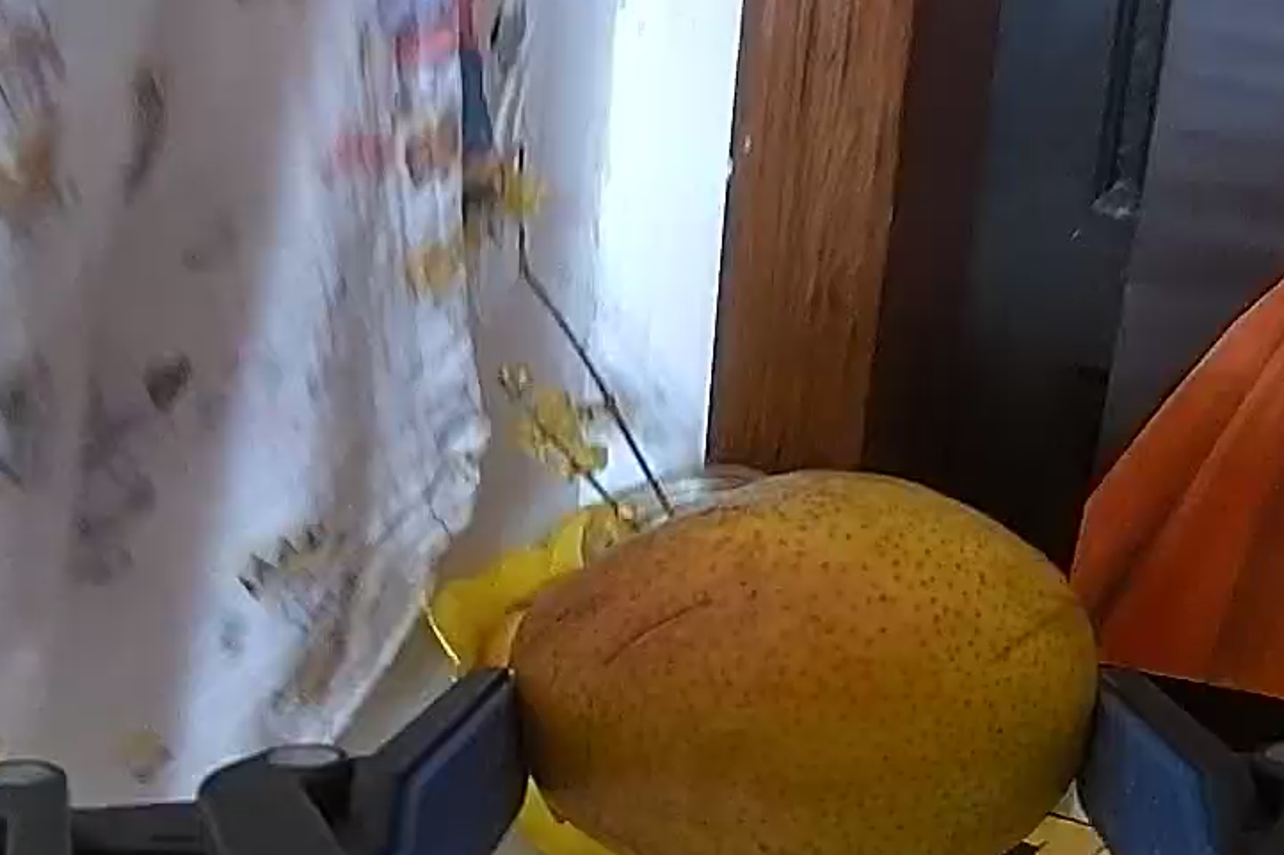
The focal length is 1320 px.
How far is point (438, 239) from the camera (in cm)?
44.9
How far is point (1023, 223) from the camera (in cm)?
79.8
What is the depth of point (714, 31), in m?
0.59
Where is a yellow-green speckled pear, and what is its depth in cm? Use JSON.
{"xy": [813, 692], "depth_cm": 12.6}
